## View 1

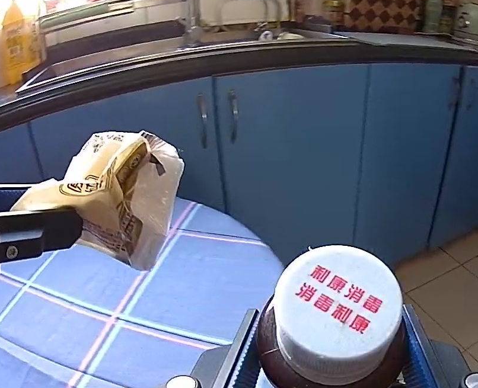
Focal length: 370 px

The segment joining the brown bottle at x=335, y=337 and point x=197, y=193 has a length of 73.9 centimeters.
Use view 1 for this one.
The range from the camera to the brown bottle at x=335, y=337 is 7.0 centimeters.
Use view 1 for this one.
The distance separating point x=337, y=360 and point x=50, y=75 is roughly 105.1 centimeters.
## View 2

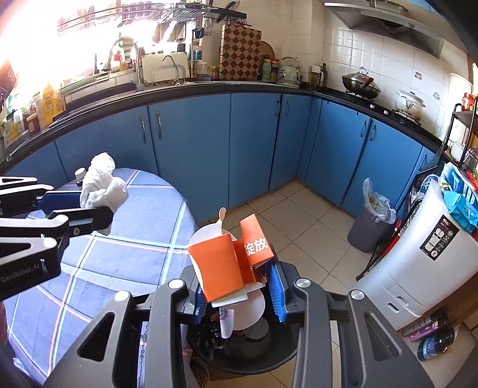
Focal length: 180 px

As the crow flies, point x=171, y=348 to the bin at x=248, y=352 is 44.6 centimeters.
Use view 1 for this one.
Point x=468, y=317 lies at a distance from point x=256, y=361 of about 118.7 centimeters.
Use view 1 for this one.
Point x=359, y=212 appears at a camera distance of 100.5 centimeters.
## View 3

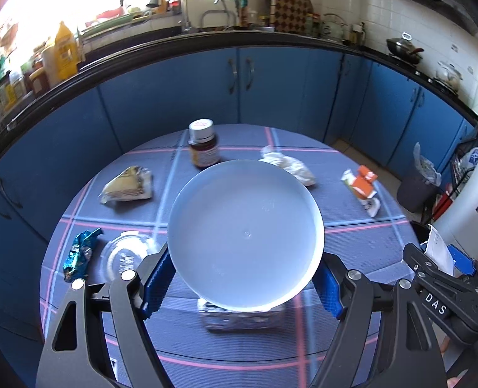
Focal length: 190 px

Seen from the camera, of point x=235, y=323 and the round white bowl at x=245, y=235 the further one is point x=235, y=323.
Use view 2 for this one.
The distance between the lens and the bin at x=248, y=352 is 34.3 centimeters.
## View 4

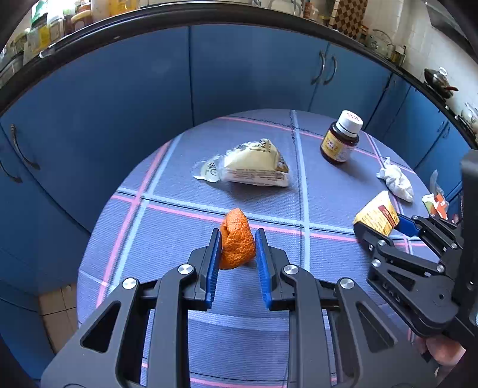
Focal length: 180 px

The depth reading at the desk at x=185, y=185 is 18.6 centimeters.
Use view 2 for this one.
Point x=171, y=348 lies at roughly 4.2 centimeters from the camera.
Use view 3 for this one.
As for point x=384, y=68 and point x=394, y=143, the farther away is point x=394, y=143.
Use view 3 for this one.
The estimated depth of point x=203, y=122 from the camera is 25.2 centimeters.
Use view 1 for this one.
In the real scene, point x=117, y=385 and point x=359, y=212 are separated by 86.0 centimeters, point to point.
